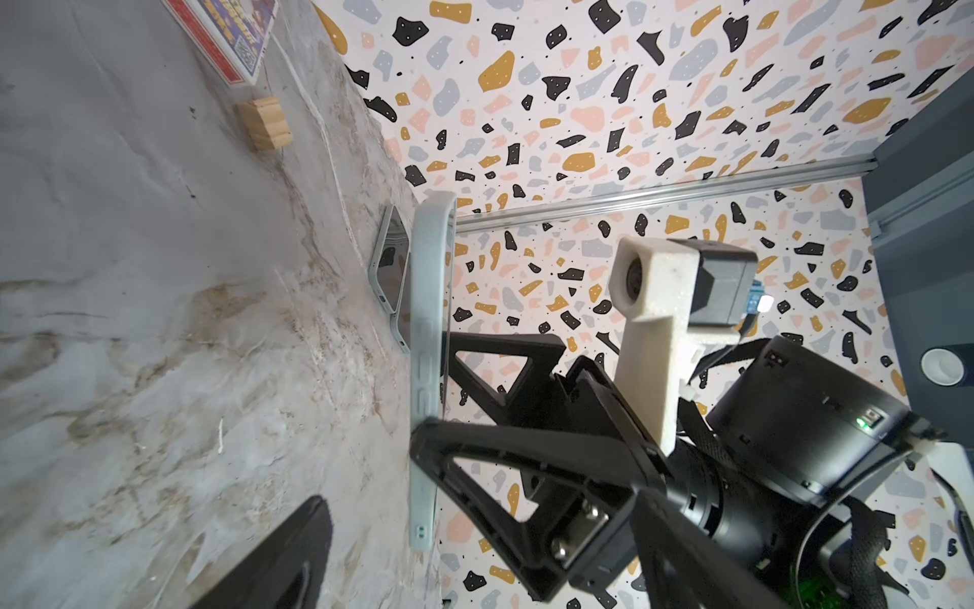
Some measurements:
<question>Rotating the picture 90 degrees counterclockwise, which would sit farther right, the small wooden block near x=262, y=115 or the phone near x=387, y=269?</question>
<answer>The phone.</answer>
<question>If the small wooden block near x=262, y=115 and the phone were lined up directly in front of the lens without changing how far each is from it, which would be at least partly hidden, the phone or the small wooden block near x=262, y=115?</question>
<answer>The phone.</answer>
